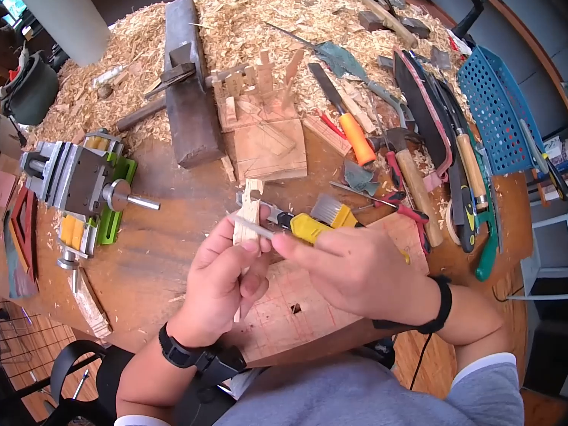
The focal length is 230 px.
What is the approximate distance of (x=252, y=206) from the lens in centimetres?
21.6

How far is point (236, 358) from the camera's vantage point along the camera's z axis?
0.210 metres

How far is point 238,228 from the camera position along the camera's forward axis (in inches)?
8.51

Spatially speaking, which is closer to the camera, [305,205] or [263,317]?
[263,317]

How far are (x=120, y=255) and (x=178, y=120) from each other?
0.213 metres

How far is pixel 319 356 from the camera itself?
28.0cm

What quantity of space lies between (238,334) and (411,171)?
1.076 feet

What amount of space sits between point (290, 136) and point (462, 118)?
35.6 centimetres

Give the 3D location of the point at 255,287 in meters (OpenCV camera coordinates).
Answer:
(-0.027, 0.070, 0.208)

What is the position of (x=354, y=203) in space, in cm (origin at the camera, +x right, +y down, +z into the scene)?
(9.6, -1.2, 30.7)

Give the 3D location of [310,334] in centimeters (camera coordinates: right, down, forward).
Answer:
(3.5, 15.6, 26.9)

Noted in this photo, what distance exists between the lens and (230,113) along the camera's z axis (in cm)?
27.9

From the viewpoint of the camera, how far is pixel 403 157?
30.3 centimetres

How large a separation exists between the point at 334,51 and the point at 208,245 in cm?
37.4

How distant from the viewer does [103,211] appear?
262 mm

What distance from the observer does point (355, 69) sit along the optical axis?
1.087 ft

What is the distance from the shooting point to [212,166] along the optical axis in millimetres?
299

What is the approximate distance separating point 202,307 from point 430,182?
347mm

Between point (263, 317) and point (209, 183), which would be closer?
point (263, 317)

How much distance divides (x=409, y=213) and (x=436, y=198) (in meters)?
0.086

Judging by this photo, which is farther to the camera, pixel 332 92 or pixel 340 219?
pixel 332 92
